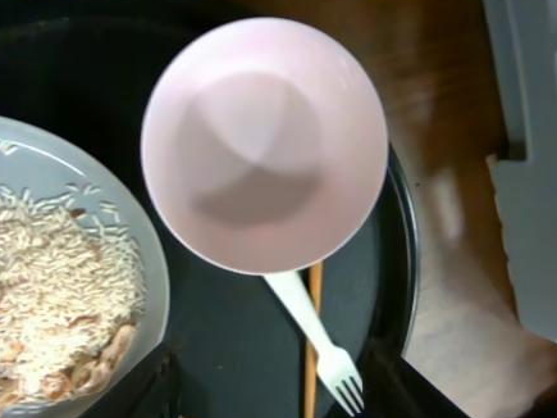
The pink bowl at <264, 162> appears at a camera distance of 24.3 centimetres.
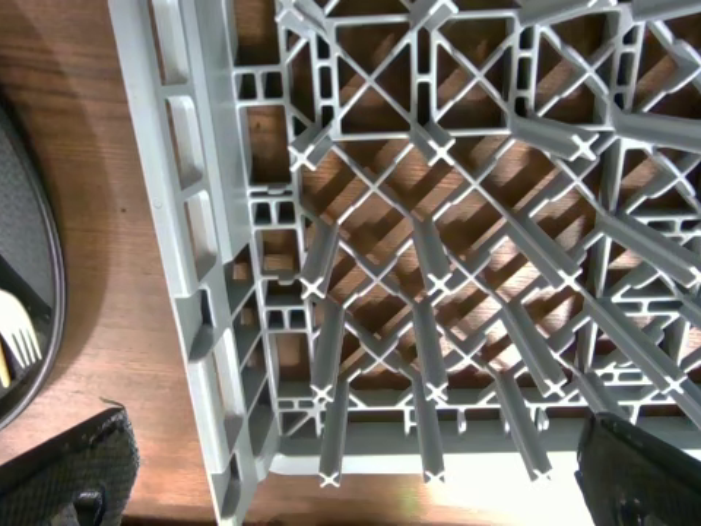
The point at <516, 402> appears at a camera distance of 27.7 centimetres.
